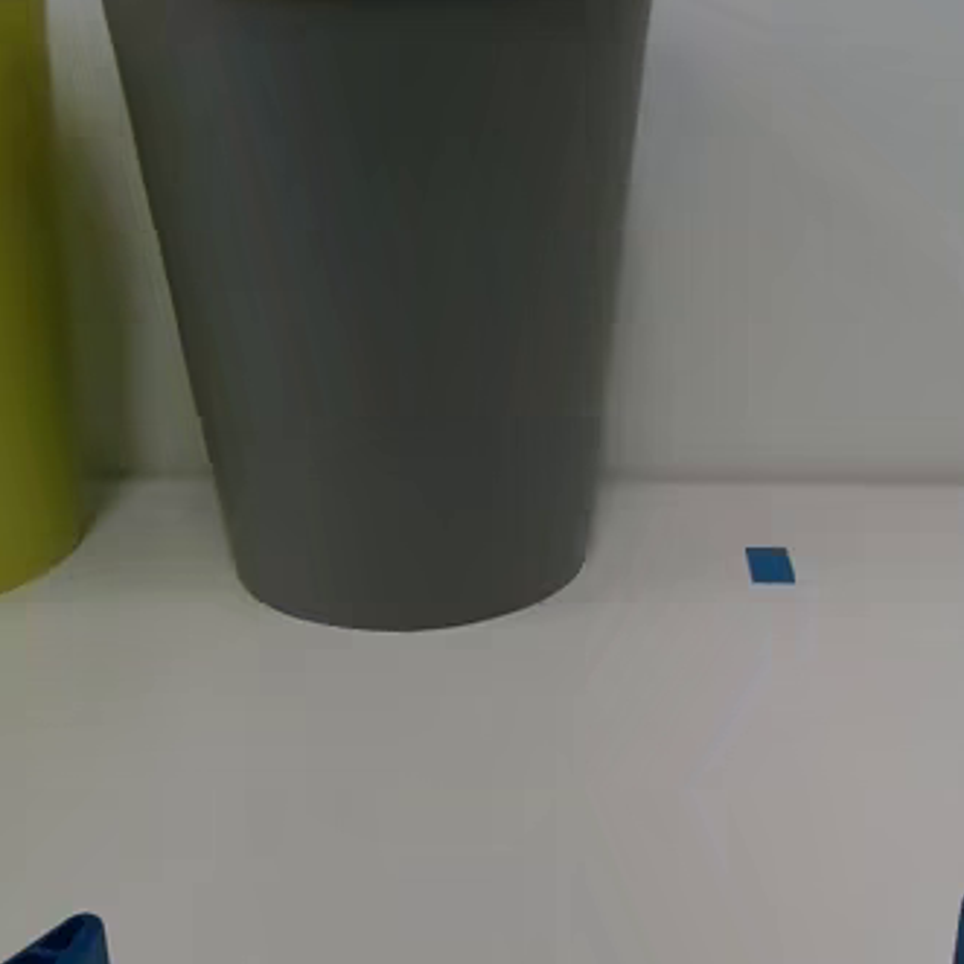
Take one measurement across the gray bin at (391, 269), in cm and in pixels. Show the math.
Real size ≈ 16.2 cm
Edges: (176, 302), (613, 302)
Size in the image = 613 − 176 = 437 px
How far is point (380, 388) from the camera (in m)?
0.397
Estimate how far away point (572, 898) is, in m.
0.312
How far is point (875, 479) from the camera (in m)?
0.603
